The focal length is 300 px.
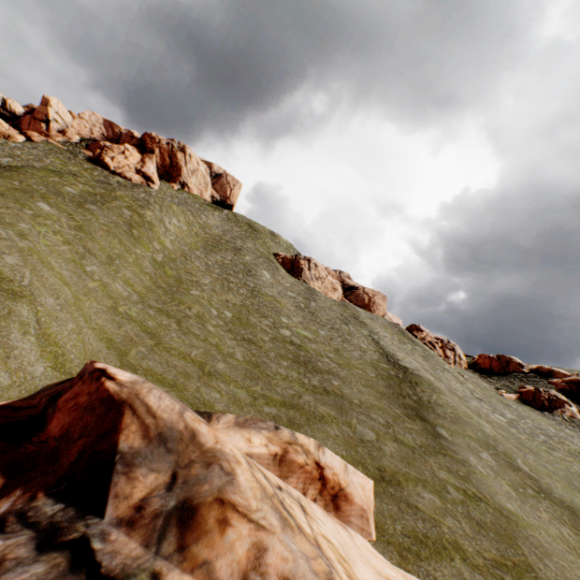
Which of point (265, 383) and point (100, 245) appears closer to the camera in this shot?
point (265, 383)

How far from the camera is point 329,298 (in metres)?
52.7

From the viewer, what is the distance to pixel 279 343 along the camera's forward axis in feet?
82.8

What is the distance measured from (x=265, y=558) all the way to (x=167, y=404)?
4.28 meters

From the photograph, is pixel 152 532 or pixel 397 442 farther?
pixel 397 442

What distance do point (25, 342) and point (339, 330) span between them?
3021 cm

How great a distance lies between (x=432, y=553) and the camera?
10.2 meters

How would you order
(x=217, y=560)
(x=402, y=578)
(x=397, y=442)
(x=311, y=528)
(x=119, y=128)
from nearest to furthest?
1. (x=217, y=560)
2. (x=311, y=528)
3. (x=402, y=578)
4. (x=397, y=442)
5. (x=119, y=128)

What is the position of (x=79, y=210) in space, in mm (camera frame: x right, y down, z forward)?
(-16049, -6065, 22705)

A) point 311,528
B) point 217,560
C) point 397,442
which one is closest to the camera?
point 217,560

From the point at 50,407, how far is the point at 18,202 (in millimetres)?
16082

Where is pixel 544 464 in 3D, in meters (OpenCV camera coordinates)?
(19.10, 13.10, 22.47)

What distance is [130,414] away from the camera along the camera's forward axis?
6.87m

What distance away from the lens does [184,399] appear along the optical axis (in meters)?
13.1

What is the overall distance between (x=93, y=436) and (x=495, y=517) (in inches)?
631

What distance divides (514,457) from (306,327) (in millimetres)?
19326

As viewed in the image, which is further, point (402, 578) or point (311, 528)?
point (402, 578)

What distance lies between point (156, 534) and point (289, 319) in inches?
1072

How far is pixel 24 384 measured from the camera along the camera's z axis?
29.9 feet

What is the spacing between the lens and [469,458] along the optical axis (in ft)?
57.7

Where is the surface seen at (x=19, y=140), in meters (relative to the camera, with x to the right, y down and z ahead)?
(-42.53, -23.39, 46.89)

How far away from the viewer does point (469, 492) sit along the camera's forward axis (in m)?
14.1

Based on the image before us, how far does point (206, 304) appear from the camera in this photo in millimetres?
25602
